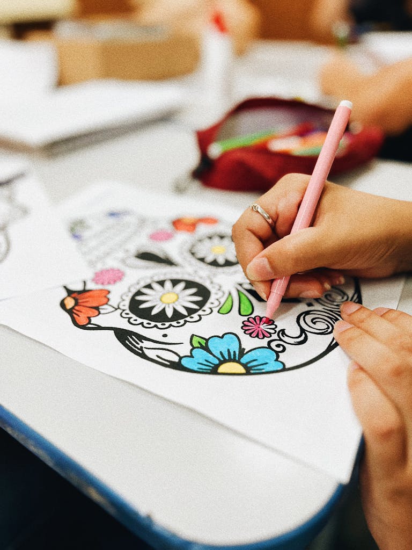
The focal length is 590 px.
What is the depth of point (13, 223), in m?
0.502
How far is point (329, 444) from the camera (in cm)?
31.1
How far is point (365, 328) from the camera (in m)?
0.367
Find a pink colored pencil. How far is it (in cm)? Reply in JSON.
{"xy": [314, 193], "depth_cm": 39.2}
